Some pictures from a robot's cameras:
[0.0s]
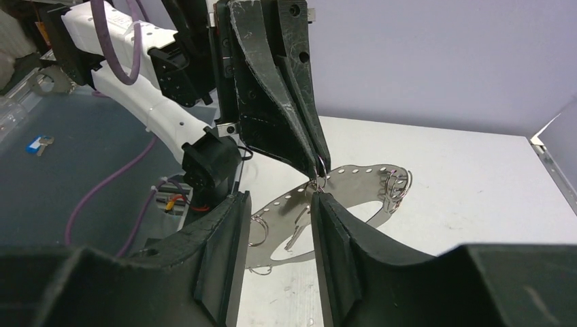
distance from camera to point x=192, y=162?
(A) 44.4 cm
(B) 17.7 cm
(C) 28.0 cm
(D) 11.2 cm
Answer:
A
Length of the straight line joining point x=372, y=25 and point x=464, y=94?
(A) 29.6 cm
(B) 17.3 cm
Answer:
A
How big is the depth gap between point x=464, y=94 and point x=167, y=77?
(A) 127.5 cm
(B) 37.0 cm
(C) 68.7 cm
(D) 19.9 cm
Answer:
B
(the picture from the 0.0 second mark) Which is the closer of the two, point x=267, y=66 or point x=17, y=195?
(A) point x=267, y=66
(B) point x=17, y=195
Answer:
A
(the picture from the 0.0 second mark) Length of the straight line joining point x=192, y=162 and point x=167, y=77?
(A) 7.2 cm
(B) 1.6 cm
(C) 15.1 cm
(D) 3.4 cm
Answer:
C
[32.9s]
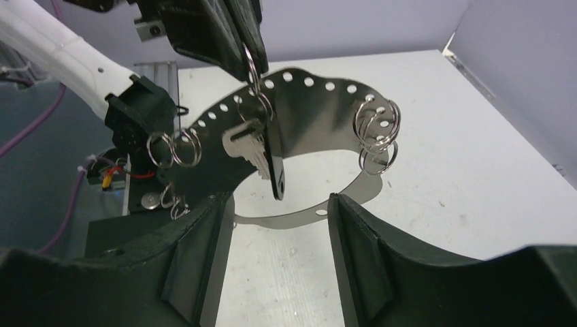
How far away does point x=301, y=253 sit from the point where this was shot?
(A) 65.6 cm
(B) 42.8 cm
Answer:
B
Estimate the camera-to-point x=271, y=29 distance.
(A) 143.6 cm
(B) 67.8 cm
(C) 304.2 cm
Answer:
B
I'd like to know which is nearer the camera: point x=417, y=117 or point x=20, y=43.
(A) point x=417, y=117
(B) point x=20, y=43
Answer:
B
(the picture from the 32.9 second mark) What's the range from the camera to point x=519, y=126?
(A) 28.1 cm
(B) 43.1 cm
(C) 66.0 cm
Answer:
C
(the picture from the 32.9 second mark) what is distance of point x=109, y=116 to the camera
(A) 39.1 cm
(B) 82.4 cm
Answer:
A
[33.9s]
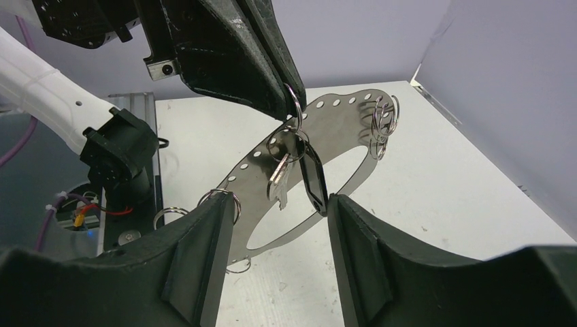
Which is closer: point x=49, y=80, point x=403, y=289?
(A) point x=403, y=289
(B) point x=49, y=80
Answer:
A
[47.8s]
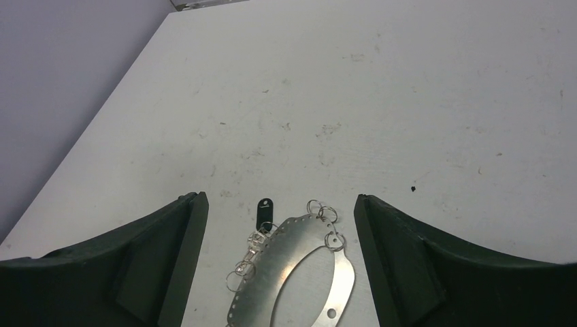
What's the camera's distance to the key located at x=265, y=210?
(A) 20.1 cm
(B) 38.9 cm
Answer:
B
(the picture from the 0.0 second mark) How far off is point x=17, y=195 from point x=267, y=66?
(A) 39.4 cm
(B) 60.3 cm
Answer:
B
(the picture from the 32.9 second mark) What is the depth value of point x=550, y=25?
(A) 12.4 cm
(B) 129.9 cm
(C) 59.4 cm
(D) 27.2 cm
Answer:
C
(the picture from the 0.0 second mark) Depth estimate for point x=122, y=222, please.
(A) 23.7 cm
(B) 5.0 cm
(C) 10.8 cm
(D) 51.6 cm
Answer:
D
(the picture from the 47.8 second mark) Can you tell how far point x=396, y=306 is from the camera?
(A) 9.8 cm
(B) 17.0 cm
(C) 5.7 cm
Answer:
A
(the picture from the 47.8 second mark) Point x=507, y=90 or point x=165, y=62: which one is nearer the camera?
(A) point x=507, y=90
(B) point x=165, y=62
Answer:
A
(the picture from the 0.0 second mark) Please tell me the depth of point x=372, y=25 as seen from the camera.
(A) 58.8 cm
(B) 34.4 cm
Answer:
A
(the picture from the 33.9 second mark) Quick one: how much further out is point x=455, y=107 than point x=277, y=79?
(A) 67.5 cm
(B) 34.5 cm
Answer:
A
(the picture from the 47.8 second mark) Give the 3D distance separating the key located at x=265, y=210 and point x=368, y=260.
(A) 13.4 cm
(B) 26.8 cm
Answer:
B
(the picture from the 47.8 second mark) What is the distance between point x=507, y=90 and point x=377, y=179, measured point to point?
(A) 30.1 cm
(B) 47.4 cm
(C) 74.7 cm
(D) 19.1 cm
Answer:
D
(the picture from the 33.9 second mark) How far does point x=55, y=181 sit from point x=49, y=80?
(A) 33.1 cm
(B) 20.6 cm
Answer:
B
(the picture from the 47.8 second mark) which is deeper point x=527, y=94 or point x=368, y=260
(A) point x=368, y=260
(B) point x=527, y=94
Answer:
B
